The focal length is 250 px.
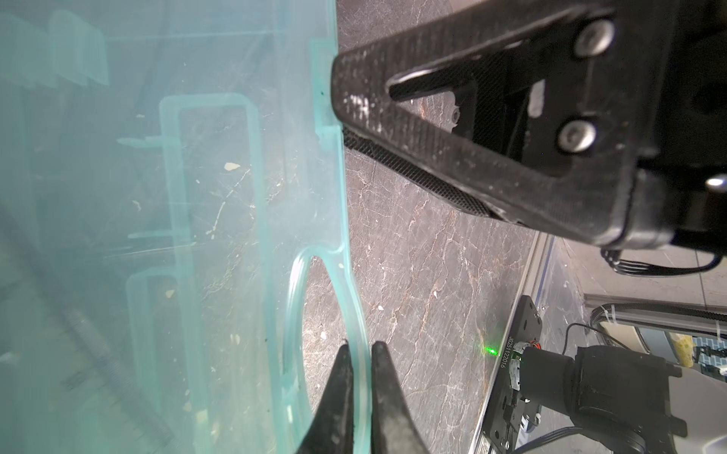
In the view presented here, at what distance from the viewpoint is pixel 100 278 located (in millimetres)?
122

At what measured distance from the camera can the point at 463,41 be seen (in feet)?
0.198

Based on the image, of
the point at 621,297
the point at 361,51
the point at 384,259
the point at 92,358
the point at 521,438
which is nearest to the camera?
the point at 361,51

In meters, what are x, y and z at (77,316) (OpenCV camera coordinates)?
(-0.131, 0.043, 0.116)

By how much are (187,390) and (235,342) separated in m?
0.030

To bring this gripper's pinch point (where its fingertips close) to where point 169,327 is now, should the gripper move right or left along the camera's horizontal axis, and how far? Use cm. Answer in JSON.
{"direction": "left", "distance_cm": 10.3}

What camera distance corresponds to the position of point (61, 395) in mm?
112

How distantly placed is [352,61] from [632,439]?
14.93 inches

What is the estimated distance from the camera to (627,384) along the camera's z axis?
24.8 cm

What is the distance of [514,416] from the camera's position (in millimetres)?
328

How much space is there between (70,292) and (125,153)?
0.065m

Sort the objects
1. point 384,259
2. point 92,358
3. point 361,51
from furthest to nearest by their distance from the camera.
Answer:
point 384,259, point 92,358, point 361,51

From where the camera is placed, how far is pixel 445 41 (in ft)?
0.198

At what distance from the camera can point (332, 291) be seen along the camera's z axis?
0.199 meters

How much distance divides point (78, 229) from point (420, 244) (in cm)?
24.6

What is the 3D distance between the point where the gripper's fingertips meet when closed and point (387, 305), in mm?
142

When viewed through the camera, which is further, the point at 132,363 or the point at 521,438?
the point at 521,438

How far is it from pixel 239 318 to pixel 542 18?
0.603 ft

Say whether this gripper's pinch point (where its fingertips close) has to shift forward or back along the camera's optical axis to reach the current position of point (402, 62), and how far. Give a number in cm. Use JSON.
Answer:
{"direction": "back", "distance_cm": 3.4}

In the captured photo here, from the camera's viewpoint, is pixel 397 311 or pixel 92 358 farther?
pixel 397 311

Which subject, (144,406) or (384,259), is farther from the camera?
(384,259)

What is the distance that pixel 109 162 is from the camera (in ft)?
0.416

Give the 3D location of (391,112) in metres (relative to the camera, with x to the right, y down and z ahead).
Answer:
(0.007, -0.024, 0.062)

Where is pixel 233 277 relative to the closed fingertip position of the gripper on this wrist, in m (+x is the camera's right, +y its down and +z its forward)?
(-0.080, -0.016, 0.062)

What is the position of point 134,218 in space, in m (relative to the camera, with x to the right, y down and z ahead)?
(-0.118, 0.001, 0.131)

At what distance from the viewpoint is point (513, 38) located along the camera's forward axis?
0.061m

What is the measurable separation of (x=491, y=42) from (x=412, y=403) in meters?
0.272
